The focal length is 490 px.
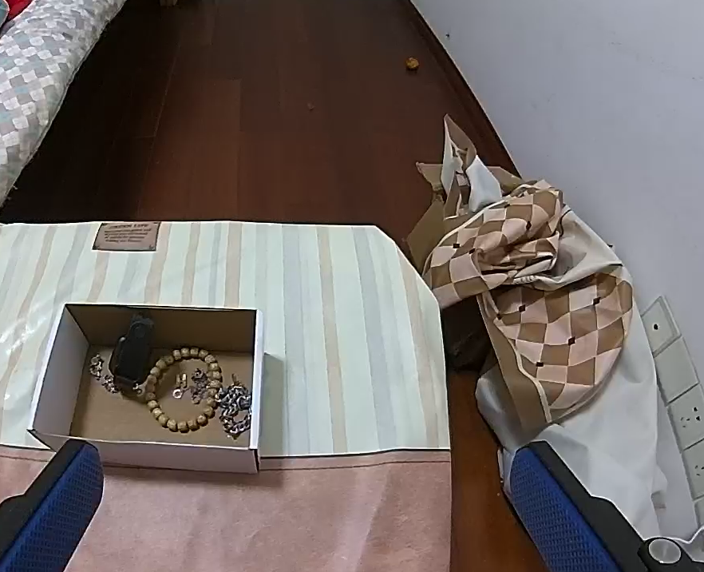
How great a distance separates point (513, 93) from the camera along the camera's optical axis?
123.8cm

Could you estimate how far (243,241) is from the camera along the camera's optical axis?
0.53 m

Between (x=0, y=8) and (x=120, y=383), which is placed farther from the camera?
(x=0, y=8)

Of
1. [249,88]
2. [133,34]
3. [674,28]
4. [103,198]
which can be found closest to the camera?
[674,28]

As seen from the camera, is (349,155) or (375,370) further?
(349,155)

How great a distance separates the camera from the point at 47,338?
0.42 m

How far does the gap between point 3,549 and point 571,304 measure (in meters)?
0.86

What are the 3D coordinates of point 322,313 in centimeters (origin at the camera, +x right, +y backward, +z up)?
(-2.9, -48.3, -2.7)

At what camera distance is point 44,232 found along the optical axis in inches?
19.65

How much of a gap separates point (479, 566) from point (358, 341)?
0.56m

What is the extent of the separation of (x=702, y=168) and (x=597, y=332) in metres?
0.33

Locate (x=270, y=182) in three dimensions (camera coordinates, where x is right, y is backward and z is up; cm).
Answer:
(-21.0, -125.2, 27.0)

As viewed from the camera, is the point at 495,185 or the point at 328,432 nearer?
the point at 328,432

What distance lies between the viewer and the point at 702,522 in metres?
0.59

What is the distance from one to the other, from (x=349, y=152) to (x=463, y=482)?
36.34 inches

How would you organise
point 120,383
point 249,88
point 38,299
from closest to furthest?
point 120,383, point 38,299, point 249,88

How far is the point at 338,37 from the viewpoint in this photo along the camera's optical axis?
1.80 m

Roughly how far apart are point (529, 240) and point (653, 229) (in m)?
0.25

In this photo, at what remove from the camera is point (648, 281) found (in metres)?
0.79

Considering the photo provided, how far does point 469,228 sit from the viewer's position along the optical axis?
863 millimetres

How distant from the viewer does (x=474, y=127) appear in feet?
4.90

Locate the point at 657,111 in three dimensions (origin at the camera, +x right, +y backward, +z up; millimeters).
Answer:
(553, -720, 313)

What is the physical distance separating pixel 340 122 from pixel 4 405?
1.26m
